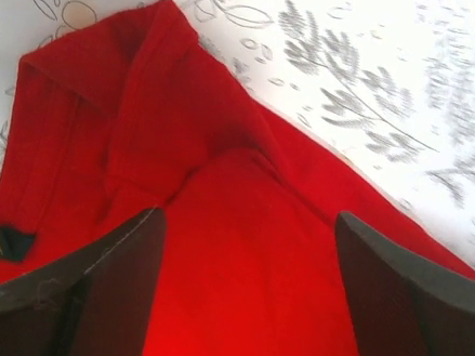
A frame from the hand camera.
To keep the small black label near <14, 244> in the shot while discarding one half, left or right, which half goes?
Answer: right
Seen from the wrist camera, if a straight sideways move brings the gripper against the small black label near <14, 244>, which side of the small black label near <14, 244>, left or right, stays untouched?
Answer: left
